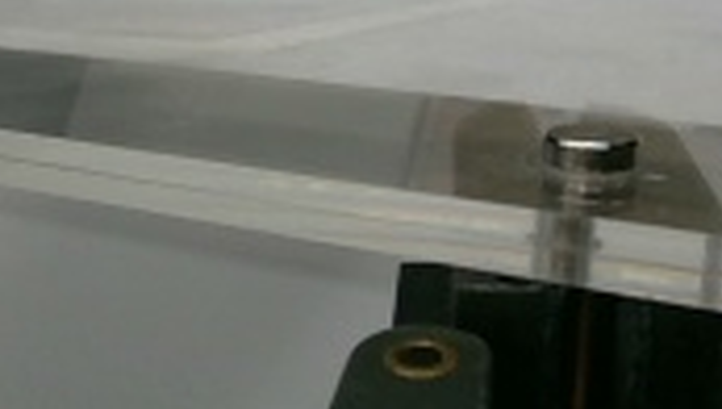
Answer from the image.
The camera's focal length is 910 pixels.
**Which is closest to the camera between the surface at (477, 18) and the surface at (31, 323)? Format: JSON**
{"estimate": "surface at (31, 323)"}

**Which is closest to the camera between the surface at (35, 298) and the surface at (477, 14)? Format: JSON**
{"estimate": "surface at (35, 298)"}

**Which is closest to the camera between the surface at (139, 327) and the surface at (582, 14)? Format: JSON**
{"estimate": "surface at (139, 327)"}

